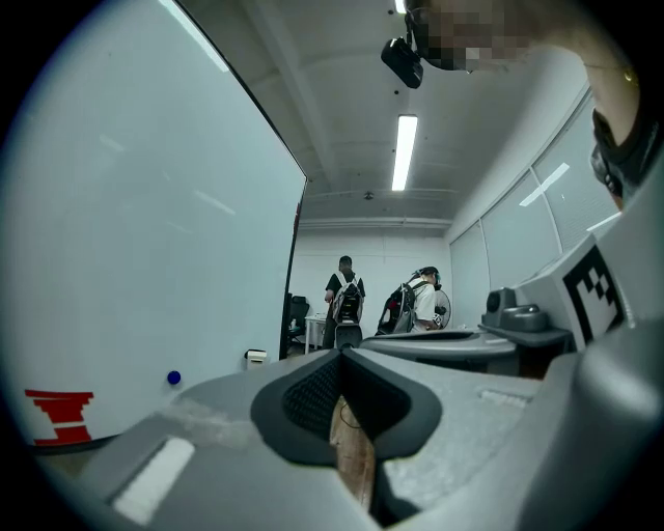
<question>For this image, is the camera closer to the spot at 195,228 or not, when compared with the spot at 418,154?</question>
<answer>Yes.</answer>
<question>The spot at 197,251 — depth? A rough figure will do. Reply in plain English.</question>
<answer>Measured from the camera, the spot at 197,251 is 0.30m away.</answer>
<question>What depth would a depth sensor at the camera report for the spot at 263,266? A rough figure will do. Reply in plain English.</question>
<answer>The photo places the spot at 263,266 at a depth of 0.53m.</answer>
